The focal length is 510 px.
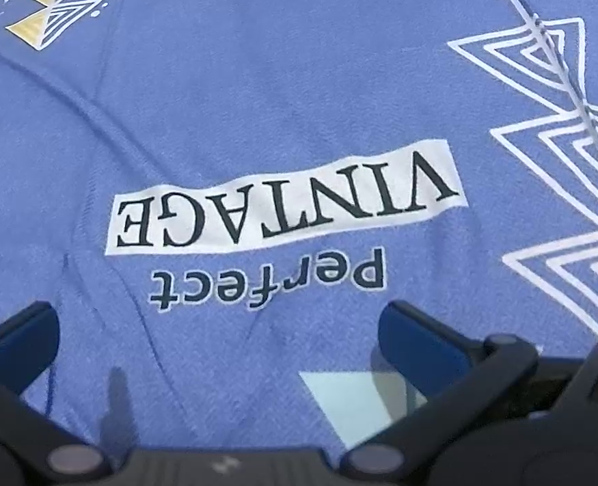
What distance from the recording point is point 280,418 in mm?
191

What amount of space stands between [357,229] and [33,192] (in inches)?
7.53

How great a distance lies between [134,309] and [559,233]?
192 mm

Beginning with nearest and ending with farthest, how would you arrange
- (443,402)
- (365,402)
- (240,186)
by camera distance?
(443,402) → (365,402) → (240,186)

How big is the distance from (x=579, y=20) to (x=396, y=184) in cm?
15.8

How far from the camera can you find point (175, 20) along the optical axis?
30.2 cm

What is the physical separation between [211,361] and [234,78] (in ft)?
0.512

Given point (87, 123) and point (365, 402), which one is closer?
point (365, 402)

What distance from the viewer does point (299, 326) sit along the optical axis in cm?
20.6

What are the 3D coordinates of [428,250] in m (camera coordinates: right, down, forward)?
(0.054, 0.004, 0.209)

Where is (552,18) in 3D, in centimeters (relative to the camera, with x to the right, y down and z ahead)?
(15.2, -12.2, 24.7)

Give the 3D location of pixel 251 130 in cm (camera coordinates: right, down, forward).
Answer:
(-2.4, -5.7, 25.3)

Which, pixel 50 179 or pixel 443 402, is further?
pixel 50 179

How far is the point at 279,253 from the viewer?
8.75 inches

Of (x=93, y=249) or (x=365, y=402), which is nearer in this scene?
(x=365, y=402)

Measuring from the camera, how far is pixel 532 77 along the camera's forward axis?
235 millimetres

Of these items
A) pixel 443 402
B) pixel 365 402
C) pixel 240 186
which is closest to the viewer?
pixel 443 402

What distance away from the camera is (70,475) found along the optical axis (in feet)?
0.179

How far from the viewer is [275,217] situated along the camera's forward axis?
230mm

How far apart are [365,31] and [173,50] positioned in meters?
0.120

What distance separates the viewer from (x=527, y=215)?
207 millimetres

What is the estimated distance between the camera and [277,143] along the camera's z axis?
0.807 feet

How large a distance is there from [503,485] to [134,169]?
242 millimetres
